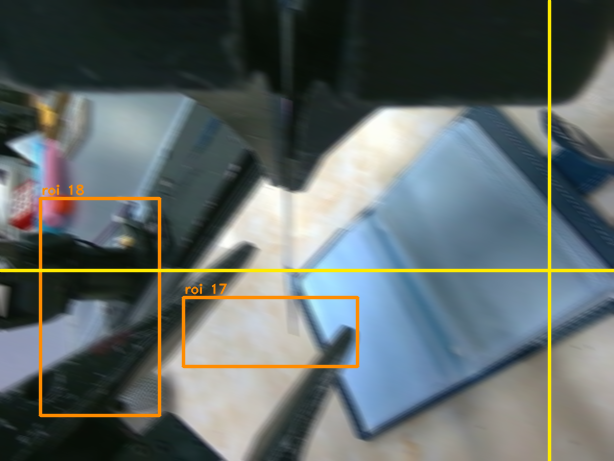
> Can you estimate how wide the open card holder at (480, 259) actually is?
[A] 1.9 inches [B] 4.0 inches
[B] 4.0 inches
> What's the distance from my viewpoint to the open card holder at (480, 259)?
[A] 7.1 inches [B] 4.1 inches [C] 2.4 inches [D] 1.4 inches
[A] 7.1 inches
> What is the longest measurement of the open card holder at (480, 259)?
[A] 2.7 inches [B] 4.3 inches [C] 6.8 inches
[C] 6.8 inches
